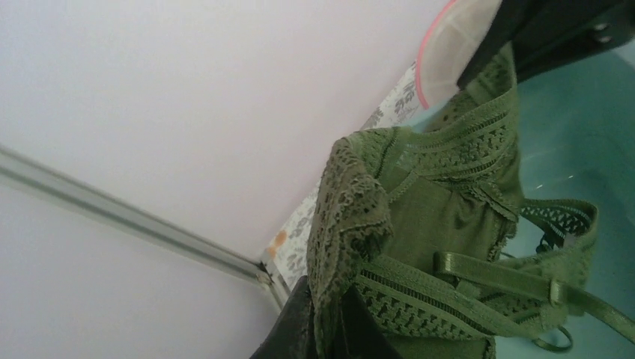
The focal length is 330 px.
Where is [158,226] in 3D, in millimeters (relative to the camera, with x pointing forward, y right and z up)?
(474, -236, -71)

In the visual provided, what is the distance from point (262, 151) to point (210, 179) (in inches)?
3.53

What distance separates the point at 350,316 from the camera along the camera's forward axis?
0.219 ft

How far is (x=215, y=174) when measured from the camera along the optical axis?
1.620ft

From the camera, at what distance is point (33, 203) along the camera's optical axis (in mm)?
347

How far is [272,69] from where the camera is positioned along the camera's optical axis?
46.8cm

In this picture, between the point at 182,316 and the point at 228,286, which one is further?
the point at 228,286

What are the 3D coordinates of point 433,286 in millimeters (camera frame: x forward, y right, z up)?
(120, 43, -40)

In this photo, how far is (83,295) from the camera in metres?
0.293

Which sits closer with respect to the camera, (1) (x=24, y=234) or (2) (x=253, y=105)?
(1) (x=24, y=234)

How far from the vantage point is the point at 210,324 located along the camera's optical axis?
38.5 cm

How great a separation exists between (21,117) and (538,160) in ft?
1.789

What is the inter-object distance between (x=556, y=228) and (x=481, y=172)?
0.084m

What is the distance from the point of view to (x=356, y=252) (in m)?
0.081

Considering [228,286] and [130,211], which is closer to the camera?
[130,211]

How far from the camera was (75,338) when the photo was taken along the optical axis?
9.99 inches

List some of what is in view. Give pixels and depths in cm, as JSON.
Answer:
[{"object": "metal post", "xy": [113, 217], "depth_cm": 42.7}, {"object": "bra", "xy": [419, 247], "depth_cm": 14.5}]

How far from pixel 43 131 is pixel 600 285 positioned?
1.903ft
